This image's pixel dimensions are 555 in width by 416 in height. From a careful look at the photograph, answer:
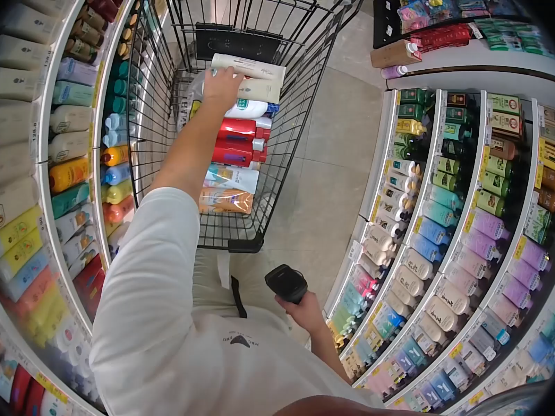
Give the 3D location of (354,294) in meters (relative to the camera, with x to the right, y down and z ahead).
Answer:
(0.564, 0.624, 1.392)

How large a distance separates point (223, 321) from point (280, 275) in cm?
22.2

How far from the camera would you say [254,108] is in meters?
0.566

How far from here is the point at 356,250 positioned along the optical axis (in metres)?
1.394

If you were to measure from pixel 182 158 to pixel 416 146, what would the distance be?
1268mm

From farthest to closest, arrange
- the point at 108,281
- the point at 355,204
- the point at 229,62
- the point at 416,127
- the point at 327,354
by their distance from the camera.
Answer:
1. the point at 355,204
2. the point at 416,127
3. the point at 229,62
4. the point at 327,354
5. the point at 108,281

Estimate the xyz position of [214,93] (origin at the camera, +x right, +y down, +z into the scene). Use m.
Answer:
(-0.137, -0.257, 0.409)

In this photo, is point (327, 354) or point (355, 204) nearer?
point (327, 354)

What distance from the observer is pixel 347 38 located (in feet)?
3.299

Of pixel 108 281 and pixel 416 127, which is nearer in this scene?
pixel 108 281

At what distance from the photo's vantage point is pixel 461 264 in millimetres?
679

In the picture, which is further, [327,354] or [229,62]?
[229,62]

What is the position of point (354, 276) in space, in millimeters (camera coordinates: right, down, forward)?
(559, 494, 1415)

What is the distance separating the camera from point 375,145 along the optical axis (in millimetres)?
1303

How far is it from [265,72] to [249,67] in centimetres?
4.7

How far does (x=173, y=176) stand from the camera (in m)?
0.249

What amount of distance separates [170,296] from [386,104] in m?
1.522

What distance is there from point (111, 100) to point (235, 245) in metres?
0.793

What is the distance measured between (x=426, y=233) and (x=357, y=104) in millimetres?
873

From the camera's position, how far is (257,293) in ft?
2.137

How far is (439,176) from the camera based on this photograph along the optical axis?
0.857 meters

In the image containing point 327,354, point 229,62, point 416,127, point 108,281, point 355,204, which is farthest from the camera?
point 355,204

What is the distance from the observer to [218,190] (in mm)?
629
